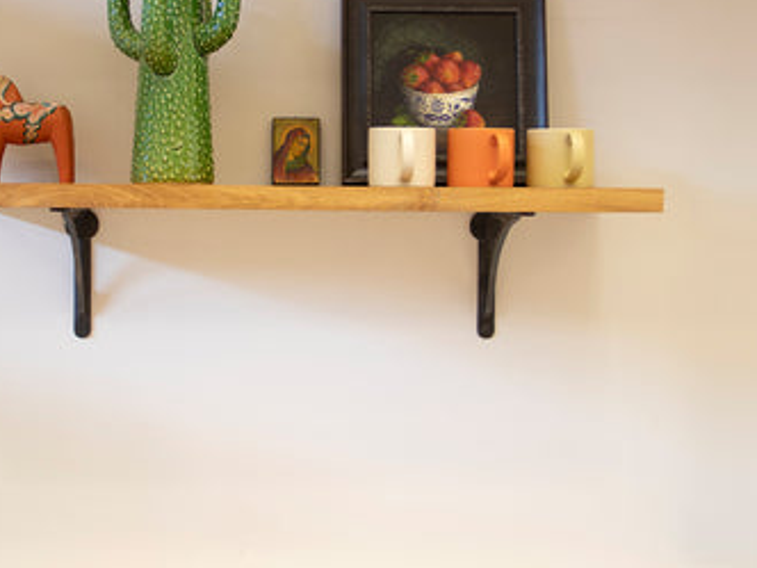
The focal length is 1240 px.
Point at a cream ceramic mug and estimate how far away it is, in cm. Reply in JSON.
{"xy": [559, 158], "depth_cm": 157.7}
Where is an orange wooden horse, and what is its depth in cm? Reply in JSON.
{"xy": [17, 122], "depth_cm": 167.7}
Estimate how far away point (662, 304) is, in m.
1.805
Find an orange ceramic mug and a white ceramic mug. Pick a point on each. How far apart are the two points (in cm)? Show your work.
Orange ceramic mug: at (482, 156), depth ≈ 159.2 cm
White ceramic mug: at (402, 156), depth ≈ 157.3 cm
Gap across the image ≈ 10.4 cm
Depth gap = 159.2 - 157.3 = 1.9 cm
Straight-line distance = √(gap across the image² + depth gap²) = √(10.4² + 1.9²) = 10.6 cm
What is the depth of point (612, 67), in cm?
181.4
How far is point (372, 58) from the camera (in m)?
1.776
